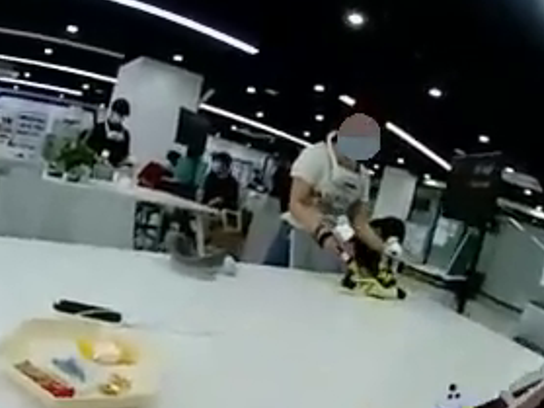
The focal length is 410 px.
<question>Which is closer to the camera if you compare the spot at pixel (43, 221) and the spot at pixel (357, 188)?</question>
<answer>The spot at pixel (43, 221).</answer>
<question>Which is closer to the camera if you compare the spot at pixel (426, 204) and the spot at pixel (8, 196)?</question>
<answer>The spot at pixel (8, 196).</answer>
<question>Which is closer to the camera if you compare the spot at pixel (277, 367) and the spot at pixel (211, 270)?</question>
<answer>The spot at pixel (277, 367).</answer>
<question>If I'm looking through this camera, how far away is the spot at pixel (18, 133)? Round it.</question>
<answer>Approx. 497cm.</answer>
